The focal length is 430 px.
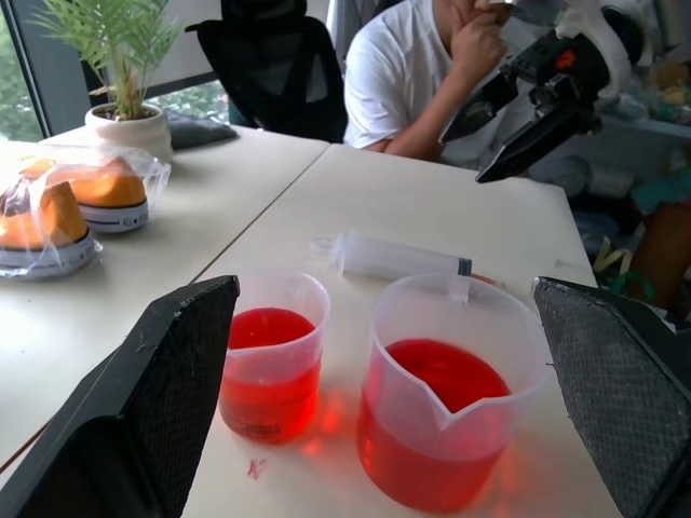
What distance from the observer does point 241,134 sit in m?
0.758

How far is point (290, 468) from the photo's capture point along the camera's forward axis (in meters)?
0.248

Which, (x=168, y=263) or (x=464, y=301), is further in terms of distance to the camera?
(x=168, y=263)

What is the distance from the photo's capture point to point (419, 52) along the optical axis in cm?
85.8

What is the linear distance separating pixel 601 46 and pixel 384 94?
0.618 m

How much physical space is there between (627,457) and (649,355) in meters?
0.017

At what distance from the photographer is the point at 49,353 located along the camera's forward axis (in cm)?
30.1

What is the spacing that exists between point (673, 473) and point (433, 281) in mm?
196

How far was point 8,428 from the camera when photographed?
0.820 ft

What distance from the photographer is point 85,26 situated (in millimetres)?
446

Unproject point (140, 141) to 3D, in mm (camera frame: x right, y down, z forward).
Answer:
(-257, -151, 527)

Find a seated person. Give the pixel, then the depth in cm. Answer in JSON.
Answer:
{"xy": [406, 77], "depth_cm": 86.5}

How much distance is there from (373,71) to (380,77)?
19mm

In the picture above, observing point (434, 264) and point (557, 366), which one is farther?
point (434, 264)

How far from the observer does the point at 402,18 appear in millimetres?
861

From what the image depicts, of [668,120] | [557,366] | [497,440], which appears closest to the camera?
[557,366]

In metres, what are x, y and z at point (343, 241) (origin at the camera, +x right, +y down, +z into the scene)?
(-0.003, -0.022, 0.441)

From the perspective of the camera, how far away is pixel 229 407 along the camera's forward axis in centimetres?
24.6
